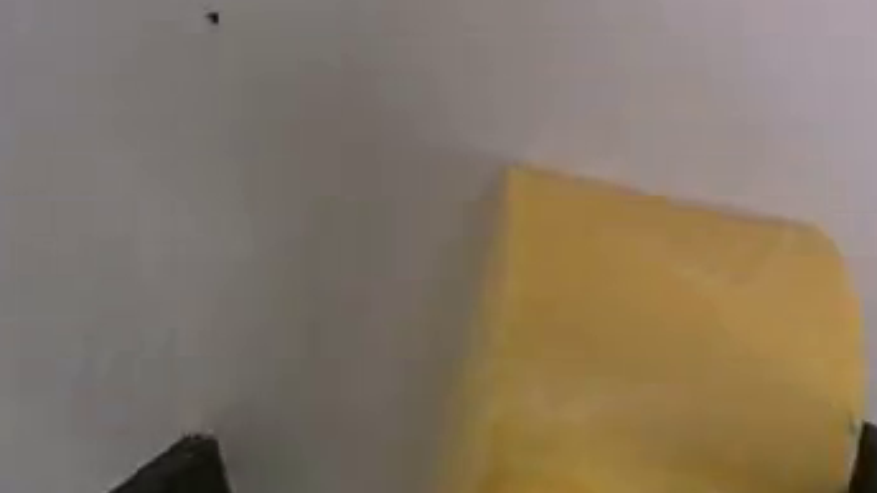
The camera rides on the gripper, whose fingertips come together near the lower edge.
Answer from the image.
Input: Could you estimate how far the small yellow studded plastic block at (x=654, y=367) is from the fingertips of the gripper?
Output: I'd put it at 27 millimetres.
